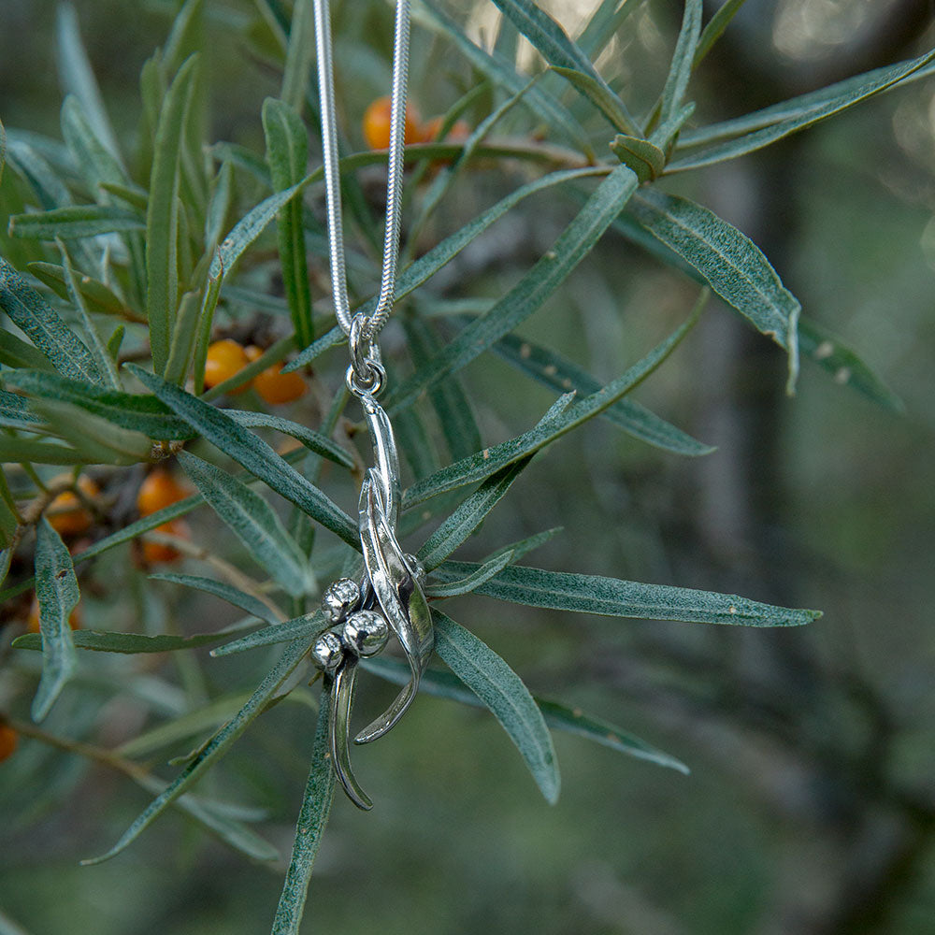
Tell me which is bigger: the silver berry cluster seen at (352, 623) or the silver pendant.
silver pendant
What is the length of the narrow green leaf seen at (625, 598) at its widest or tallest, whichever is longer (inches)?
1.4
Could you estimate how far the silver pendant is from the camera (inches)?
4.6
How wide is the silver berry cluster seen at (352, 623) from the gripper's point of view (inches)?
0.3
